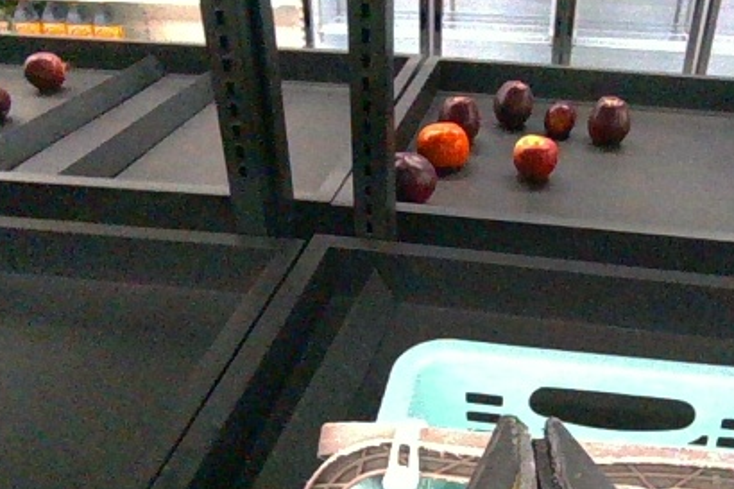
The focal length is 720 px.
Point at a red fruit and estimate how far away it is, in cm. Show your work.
Pixel: (537, 153)
Endpoints: (535, 135), (535, 181)
Size in pixels = 181 - 135 = 46 px
Real size ≈ 7.6 cm
Distance from the camera = focal length × real size / size in pixels = 720 × 7.6 / 46 = 119.0 cm
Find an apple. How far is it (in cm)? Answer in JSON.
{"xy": [561, 117], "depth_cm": 133.3}
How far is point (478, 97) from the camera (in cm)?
155.2
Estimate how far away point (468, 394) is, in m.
0.486
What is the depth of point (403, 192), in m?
1.054
